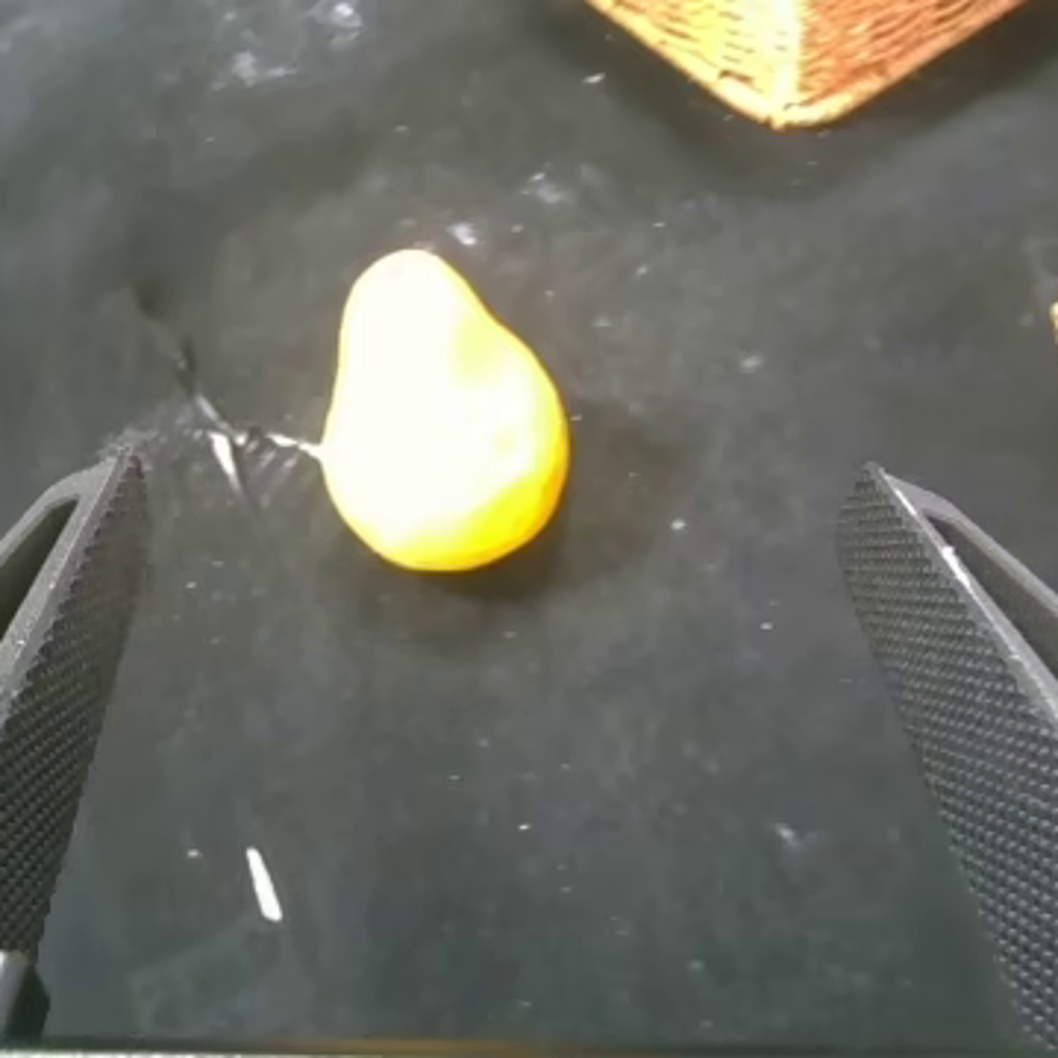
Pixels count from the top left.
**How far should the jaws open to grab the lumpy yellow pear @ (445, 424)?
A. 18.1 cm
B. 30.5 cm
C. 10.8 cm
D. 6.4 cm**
D.

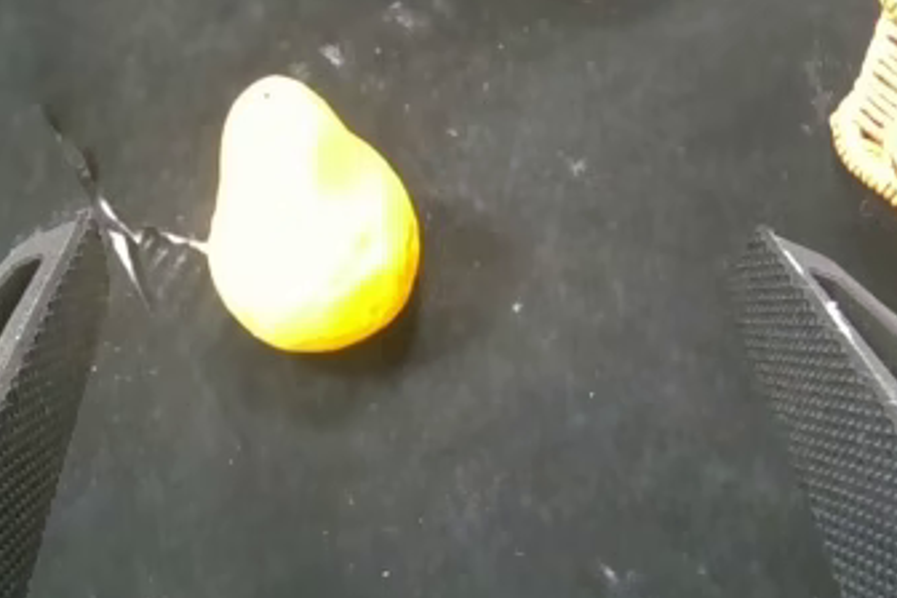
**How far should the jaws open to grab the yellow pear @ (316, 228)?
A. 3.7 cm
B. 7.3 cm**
B.

